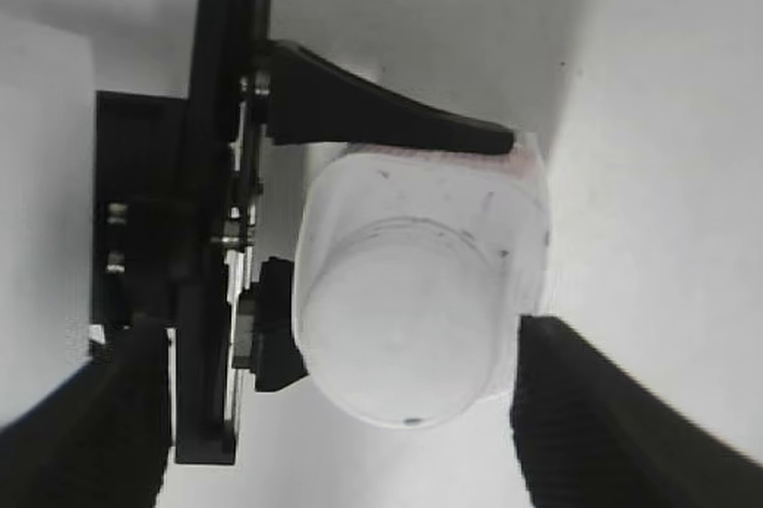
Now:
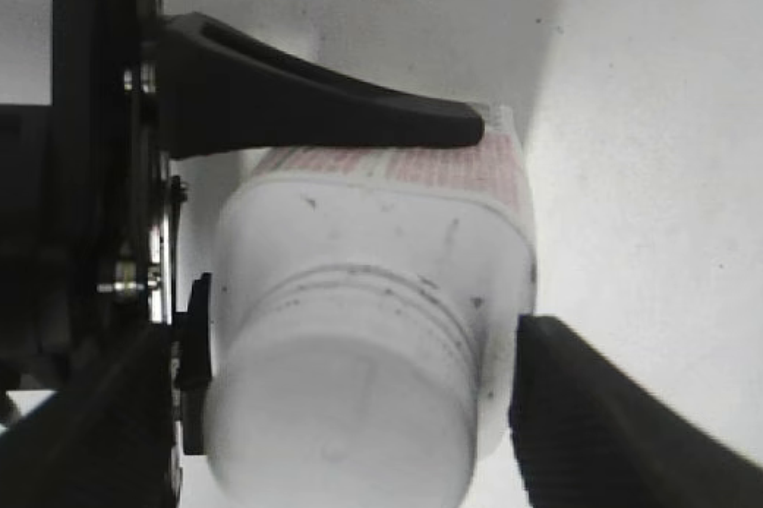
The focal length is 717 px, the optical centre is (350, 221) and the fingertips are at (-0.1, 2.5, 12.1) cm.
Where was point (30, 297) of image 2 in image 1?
[164, 237]
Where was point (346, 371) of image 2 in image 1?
[411, 279]
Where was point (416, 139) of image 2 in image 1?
[460, 147]
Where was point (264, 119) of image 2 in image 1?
[348, 120]
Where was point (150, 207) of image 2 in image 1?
[249, 185]
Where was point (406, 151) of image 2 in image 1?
[452, 152]
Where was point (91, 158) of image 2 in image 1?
[212, 141]
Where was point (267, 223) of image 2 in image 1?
[350, 188]
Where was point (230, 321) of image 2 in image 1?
[315, 260]
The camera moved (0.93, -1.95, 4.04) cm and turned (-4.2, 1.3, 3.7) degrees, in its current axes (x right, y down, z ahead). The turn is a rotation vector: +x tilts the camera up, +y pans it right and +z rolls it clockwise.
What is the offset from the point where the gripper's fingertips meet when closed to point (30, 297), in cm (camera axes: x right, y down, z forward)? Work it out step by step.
In image 1: (164, 237)
Lens distortion: small
Without the rotation = (164, 237) rotated by (4.2, -1.3, -3.7) degrees = (146, 197)
Parallax in x = 146 - 30 = 116 px
Pixels from centre = 146 - 350 = -204 px
Depth = (focal length * move right - pixels from centre * move ahead) / parallax = (717 * 0.93 - (-204) * 4.04) / 116 = (666.81 - (-824.16)) / 116 = 1490.97 / 116 = 12.9 cm
Right of the camera = (x - centre x) * depth / focal length = (30 - 350) * 12.9 / 717 = -5.8 cm
Down from the camera = (y - centre y) * depth / focal length = (297 - 221) * 12.9 / 717 = 1.4 cm
Offset = (right, down, depth) - fingertips = (-5.8, 1.4, 12.9) - (-0.1, 2.5, 12.1) = (-5.7, -1.1, 0.8) cm
Between the fingers? no
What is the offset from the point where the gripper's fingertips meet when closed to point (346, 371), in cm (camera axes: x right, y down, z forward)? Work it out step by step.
In image 1: (411, 279)
Lens distortion: small
Without the rotation = (411, 279) rotated by (4.2, -1.3, -3.7) degrees = (396, 223)
Parallax in y = 223 - 371 = -148 px
Pixels from centre = 223 - 221 = 2 px
Depth = (focal length * move down - pixels from centre * move ahead) / parallax = (717 * (-1.95) - 2 * 4.04) / (-148) = (-1398.15 - 8.08) / (-148) = -1406.23 / (-148) = 9.5 cm
Right of the camera = (x - centre x) * depth / focal length = (346 - 350) * 9.5 / 717 = -0.1 cm
Down from the camera = (y - centre y) * depth / focal length = (371 - 221) * 9.5 / 717 = 2.0 cm
Offset = (right, down, depth) - fingertips = (-0.1, 2.0, 9.5) - (-0.1, 2.5, 12.1) = (0.0, -0.5, -2.6) cm
Between the fingers? maybe
